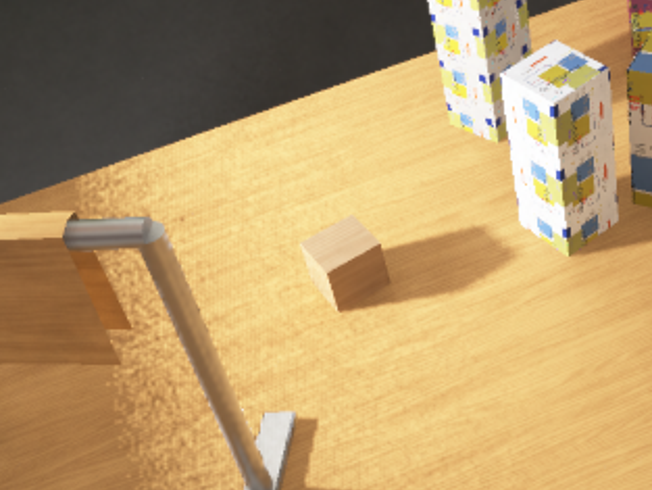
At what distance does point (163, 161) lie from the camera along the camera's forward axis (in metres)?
1.376

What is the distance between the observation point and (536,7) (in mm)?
2809

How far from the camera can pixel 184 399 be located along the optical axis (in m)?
1.100

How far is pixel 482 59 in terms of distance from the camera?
3.927 feet

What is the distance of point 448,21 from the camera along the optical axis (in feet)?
3.927

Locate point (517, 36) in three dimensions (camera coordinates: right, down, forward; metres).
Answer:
(0.206, -0.224, 1.219)

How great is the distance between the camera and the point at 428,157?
1278 millimetres

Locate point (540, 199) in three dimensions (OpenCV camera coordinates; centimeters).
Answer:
(20.9, -4.5, 110.5)

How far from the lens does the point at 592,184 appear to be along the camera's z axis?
1.086m

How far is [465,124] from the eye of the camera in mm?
1290

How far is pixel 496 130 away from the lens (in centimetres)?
125.7
